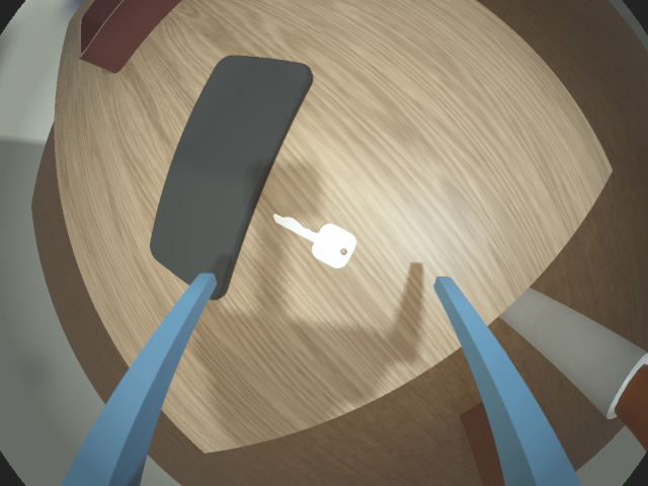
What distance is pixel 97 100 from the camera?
17.1 cm

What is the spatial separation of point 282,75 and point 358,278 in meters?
0.128

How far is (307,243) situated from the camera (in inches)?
5.22

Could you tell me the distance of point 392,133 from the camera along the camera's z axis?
0.117 metres

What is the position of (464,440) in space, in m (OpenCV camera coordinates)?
(0.911, 1.287, 0.983)

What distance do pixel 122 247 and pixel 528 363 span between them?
1656mm

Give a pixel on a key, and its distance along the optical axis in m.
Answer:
[324,240], 0.127 m

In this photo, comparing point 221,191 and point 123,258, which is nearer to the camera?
point 221,191

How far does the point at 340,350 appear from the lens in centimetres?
13.5

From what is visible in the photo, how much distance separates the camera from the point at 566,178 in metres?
0.095

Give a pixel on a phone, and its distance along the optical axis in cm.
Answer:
[225,165], 12.9 cm

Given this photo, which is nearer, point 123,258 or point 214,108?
point 214,108

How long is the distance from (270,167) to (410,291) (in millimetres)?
104

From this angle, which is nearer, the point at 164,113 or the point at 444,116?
the point at 444,116

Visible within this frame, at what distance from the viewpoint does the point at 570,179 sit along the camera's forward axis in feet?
0.308

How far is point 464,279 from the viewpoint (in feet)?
0.385

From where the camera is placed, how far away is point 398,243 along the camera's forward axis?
0.123 meters

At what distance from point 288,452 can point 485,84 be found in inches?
78.23

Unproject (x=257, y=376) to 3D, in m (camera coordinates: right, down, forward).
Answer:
(-0.048, 0.096, 0.150)
